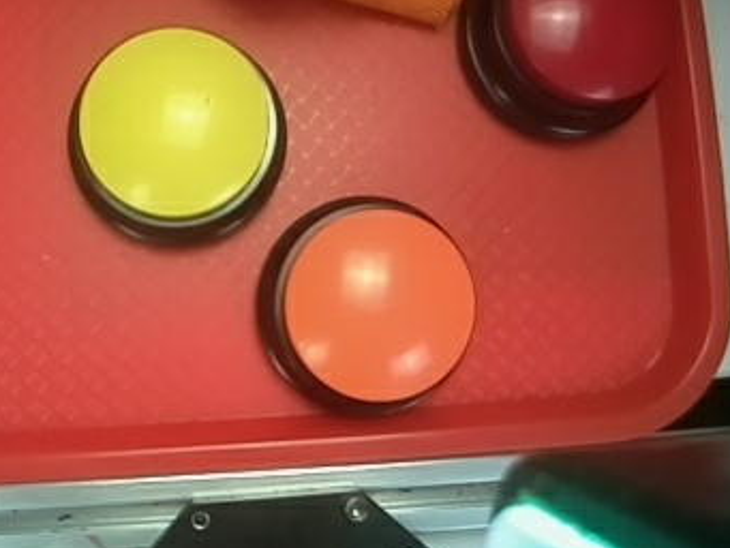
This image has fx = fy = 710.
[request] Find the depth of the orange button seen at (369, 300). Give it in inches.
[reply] 10.2 in.
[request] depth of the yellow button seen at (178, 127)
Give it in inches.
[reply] 9.8 in.
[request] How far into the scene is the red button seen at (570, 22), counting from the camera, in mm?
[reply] 281 mm.
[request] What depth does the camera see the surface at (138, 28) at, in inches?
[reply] 11.2 in.
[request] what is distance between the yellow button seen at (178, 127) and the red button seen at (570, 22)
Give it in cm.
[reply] 15.1 cm.
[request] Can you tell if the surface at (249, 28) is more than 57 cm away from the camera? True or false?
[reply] False.
